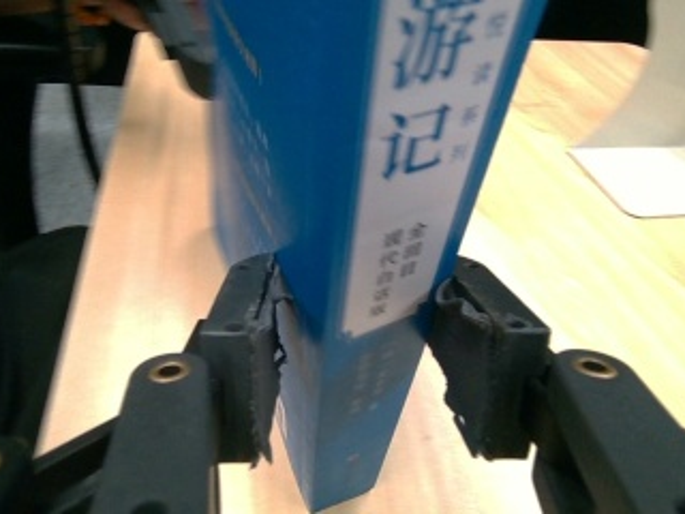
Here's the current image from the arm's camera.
### camera to the point at (x=598, y=470) distance pls
56 mm.

### what depth is the point at (x=540, y=73) at
497 mm.

### which is nearer, the point at (x=457, y=298) or the point at (x=120, y=176)
The point at (x=457, y=298).

### Camera distance of the point at (x=465, y=178)?
73 mm.

### Between the point at (x=183, y=41) and the point at (x=429, y=228), which is nearer the lens?
The point at (x=429, y=228).

### Estimate, in the real 3D scene, the distance from the point at (x=457, y=298) to the point at (x=120, y=176).
277 mm.

